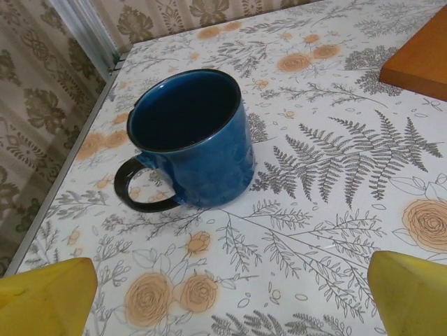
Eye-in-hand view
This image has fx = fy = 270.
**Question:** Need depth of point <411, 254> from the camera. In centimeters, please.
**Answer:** 18.1

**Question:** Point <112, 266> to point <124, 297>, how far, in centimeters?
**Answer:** 3.2

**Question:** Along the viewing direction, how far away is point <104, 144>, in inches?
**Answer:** 13.4

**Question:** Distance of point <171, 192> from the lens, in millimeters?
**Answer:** 265

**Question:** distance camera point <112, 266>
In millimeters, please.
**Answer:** 233

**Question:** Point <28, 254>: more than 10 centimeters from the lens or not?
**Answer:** yes

